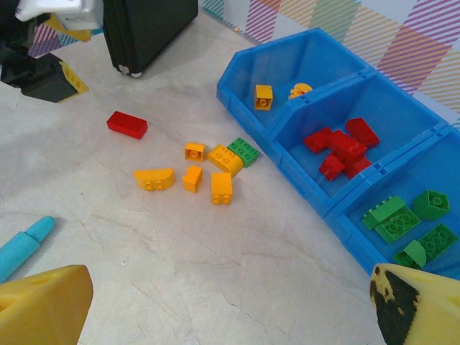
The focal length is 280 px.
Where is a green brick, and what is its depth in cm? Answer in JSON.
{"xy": [244, 151], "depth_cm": 49.4}
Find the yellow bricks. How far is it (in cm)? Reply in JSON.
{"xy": [224, 159], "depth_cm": 48.0}
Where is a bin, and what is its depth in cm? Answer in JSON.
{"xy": [248, 72], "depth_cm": 53.4}
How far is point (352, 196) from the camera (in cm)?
37.5
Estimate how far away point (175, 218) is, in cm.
43.4
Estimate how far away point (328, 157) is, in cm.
48.5
